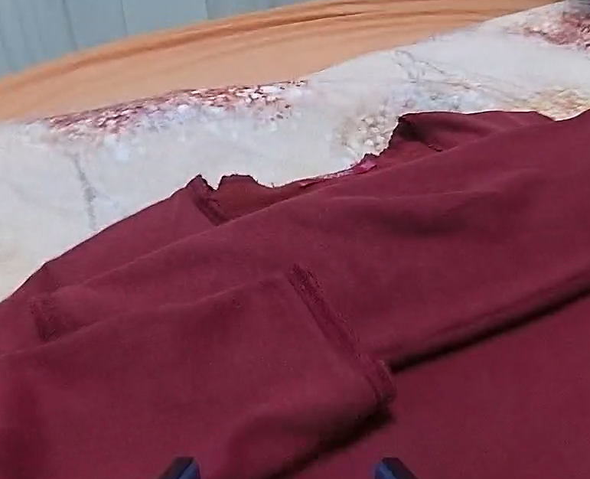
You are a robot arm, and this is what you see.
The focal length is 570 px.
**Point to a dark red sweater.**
column 549, row 415

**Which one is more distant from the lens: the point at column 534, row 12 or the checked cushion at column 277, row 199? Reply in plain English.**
I can't spot any checked cushion.

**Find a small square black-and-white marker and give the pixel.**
I can't spot any small square black-and-white marker.

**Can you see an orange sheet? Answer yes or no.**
Yes.

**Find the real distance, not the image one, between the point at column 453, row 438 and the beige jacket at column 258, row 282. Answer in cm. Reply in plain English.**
No beige jacket in view, so I can't say.

